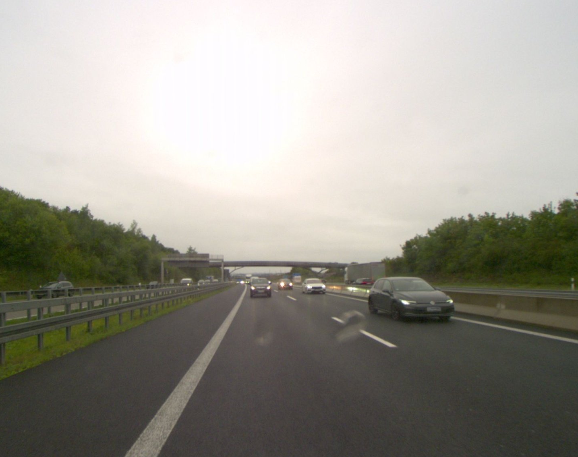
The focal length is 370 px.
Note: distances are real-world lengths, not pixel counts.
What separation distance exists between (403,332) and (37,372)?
911 centimetres

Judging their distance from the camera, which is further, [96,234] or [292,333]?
[96,234]

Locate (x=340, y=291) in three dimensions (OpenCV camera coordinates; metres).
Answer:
(4.43, 5.75, 33.08)

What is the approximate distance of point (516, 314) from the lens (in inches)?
457

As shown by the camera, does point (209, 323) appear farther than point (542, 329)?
Yes

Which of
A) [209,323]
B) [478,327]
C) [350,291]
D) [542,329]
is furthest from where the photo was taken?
[350,291]

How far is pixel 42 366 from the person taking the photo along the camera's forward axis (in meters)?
6.65

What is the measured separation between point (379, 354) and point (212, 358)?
3531 millimetres

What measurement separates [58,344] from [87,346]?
4.60 ft

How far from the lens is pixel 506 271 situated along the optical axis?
4858cm

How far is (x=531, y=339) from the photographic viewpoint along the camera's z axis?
926 centimetres

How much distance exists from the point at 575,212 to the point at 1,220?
6424cm

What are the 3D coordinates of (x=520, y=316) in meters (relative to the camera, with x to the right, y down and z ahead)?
(6.77, 2.71, 11.41)

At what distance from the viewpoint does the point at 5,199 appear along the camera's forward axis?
4415 cm

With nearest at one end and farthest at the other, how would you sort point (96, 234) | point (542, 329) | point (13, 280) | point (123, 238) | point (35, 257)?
point (542, 329)
point (13, 280)
point (35, 257)
point (96, 234)
point (123, 238)

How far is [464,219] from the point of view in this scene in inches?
2476

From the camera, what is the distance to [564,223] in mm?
44295

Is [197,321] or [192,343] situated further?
[197,321]

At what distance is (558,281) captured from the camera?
39.5 metres

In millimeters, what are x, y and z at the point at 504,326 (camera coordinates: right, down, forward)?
(6376, 3005, 11456)

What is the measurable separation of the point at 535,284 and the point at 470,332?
37.9 m

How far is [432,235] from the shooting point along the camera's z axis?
69.2 meters

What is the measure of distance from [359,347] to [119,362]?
5.36 m
